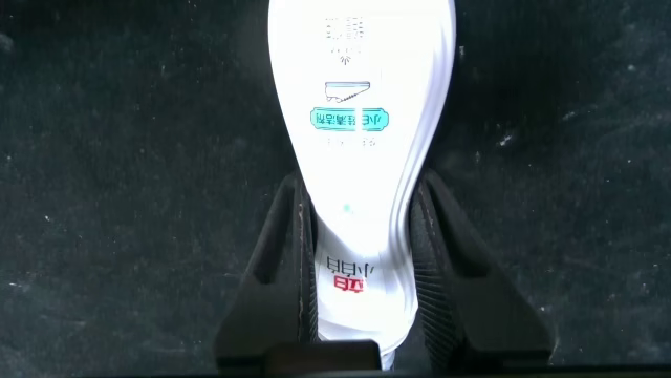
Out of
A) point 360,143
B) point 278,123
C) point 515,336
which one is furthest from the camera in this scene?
point 278,123

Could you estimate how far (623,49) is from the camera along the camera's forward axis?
105mm

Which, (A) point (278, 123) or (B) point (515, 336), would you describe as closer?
(B) point (515, 336)

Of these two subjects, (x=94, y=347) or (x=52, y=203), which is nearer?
(x=52, y=203)

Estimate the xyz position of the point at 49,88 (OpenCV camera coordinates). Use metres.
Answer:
(-0.095, -0.034, 0.114)

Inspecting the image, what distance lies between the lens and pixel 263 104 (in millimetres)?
115

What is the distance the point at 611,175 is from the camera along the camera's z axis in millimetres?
122

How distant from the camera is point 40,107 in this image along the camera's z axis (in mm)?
116

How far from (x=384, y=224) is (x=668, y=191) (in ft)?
0.366

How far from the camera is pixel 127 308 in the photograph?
153mm

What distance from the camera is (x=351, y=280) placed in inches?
4.38

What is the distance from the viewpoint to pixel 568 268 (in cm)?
13.8

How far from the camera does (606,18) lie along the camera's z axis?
0.334 feet

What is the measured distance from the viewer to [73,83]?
0.370 feet

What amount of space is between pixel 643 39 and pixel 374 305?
0.118 metres

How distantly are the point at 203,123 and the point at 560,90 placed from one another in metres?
0.120

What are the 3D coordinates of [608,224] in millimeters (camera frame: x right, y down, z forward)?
(108, 14, 130)

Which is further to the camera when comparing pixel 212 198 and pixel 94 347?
pixel 94 347

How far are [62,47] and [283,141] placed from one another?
0.252 feet

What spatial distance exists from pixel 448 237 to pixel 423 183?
20mm

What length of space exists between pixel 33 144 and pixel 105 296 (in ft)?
0.234

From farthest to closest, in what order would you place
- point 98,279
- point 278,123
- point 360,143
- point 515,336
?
point 98,279 → point 278,123 → point 360,143 → point 515,336

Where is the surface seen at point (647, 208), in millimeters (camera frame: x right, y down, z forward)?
(121, 8, 127)
